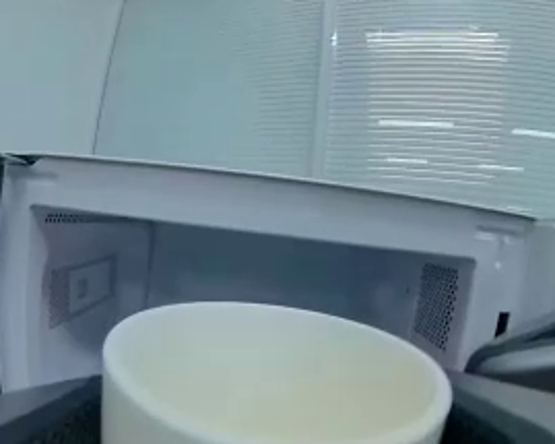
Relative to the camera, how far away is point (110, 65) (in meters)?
1.438

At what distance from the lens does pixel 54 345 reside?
0.774 ft

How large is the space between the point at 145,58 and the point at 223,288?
137.0cm

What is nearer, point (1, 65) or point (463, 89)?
point (463, 89)

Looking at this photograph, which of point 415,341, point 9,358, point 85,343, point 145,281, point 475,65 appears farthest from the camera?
point 475,65

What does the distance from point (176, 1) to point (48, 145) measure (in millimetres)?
957

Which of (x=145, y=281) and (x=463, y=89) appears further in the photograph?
(x=463, y=89)

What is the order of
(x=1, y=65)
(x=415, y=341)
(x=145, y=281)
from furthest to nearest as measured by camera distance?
1. (x=1, y=65)
2. (x=145, y=281)
3. (x=415, y=341)

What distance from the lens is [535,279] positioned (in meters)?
0.172

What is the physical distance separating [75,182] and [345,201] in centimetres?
16.1

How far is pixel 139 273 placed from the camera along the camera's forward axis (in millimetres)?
411

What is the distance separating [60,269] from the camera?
0.815 ft

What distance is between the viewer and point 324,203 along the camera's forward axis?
0.567ft

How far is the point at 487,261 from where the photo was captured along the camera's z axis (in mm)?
180

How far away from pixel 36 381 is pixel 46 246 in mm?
101

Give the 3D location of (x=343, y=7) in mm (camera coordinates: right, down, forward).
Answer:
(238, -749, 953)

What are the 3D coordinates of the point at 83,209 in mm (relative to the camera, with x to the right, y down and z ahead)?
(-117, -7, 168)

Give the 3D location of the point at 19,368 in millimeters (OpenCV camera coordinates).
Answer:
(-176, 102, 163)

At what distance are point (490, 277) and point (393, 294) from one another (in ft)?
0.388

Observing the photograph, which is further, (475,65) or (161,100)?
(161,100)

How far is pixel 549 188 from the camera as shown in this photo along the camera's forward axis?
0.728 metres

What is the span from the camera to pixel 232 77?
1.133 meters

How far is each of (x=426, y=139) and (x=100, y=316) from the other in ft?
3.017
